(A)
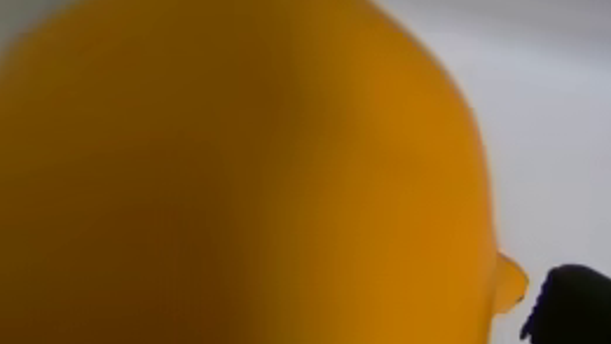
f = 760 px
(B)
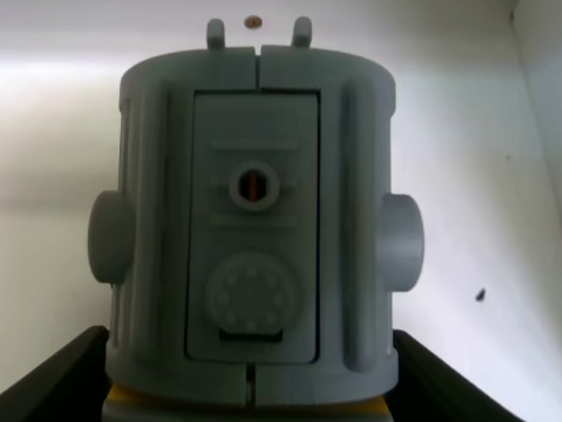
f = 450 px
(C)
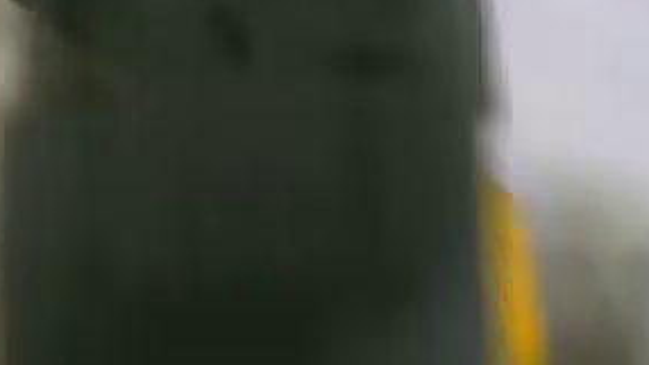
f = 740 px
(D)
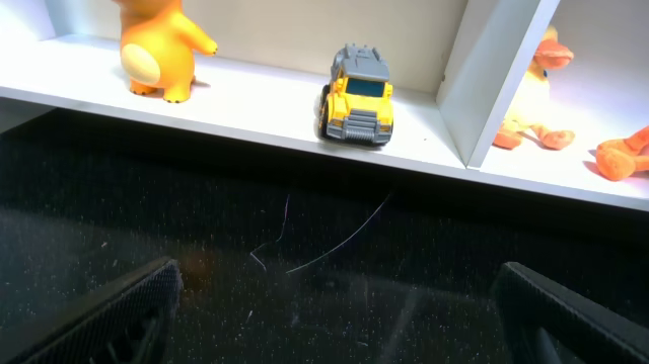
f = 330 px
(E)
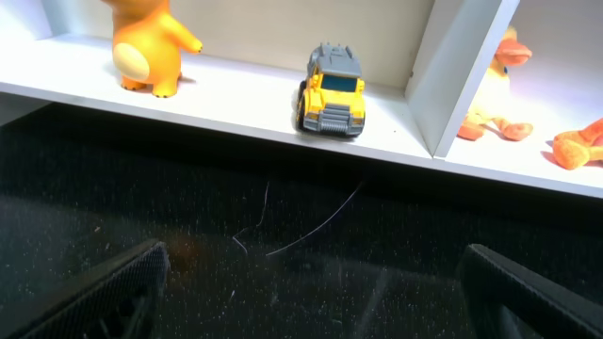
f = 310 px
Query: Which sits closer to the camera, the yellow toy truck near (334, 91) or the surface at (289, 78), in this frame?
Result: The yellow toy truck near (334, 91)
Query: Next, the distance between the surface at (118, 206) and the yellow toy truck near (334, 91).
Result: 24.4 cm
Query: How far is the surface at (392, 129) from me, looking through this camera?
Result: 33.4 cm
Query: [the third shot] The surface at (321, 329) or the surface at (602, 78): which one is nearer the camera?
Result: The surface at (321, 329)
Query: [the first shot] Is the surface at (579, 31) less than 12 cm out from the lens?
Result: No
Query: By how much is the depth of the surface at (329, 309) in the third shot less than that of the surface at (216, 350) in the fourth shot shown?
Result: 15.6 cm
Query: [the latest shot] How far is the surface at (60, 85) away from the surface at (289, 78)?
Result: 26.4 cm
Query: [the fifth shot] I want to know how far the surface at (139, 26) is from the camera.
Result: 29.2 cm
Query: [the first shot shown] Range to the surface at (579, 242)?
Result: 20.5 cm
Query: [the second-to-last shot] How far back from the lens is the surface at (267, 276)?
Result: 27.7 cm
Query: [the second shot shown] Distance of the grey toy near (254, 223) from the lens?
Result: 7.3 cm
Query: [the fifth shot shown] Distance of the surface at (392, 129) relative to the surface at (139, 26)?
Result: 27.6 cm
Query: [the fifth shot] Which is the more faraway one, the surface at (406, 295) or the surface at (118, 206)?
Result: The surface at (118, 206)
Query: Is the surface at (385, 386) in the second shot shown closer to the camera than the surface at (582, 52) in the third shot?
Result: Yes
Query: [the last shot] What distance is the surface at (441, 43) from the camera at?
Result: 32.5 cm
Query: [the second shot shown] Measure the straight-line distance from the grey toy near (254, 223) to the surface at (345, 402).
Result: 3.1 cm
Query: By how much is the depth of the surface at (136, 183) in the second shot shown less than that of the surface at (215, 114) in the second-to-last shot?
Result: 24.0 cm
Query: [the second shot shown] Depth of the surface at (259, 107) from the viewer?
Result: 7.7 cm
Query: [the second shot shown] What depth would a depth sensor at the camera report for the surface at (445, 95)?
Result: 18.1 cm
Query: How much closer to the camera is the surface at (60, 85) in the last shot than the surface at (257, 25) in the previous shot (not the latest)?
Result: 11.3 cm
